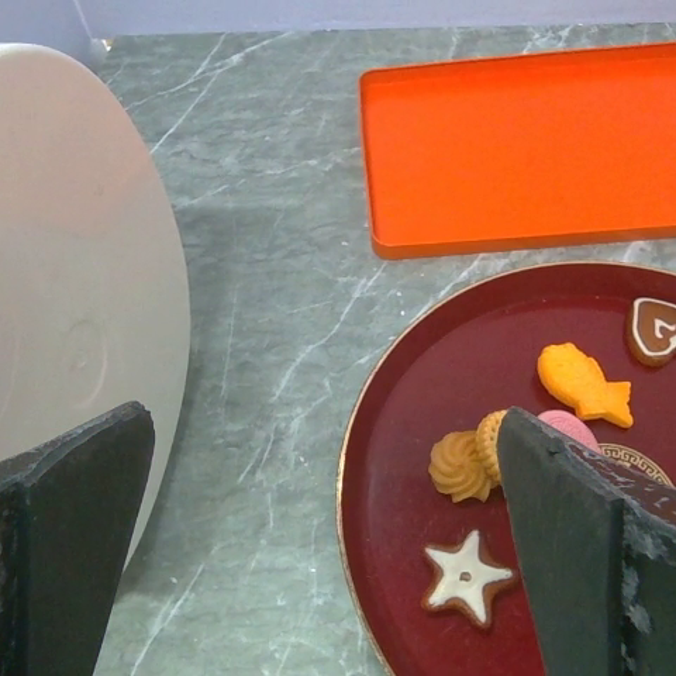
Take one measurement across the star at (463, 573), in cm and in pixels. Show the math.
Actual span ≈ 3.9 cm
Edge pixels: (430, 562), (504, 588)
Apparent span = √((504 − 430)² + (588 − 562)²) = 78 px
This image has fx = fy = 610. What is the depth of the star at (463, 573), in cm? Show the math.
Distance from the camera = focal length × actual span ÷ apparent span = 610 × 3.9 ÷ 78 = 30.5 cm
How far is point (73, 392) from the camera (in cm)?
24.9
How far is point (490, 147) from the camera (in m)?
0.487
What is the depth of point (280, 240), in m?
0.455
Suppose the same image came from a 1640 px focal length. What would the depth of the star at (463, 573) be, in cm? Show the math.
Distance from the camera = focal length × actual span ÷ apparent span = 1640 × 3.9 ÷ 78 = 82.0 cm
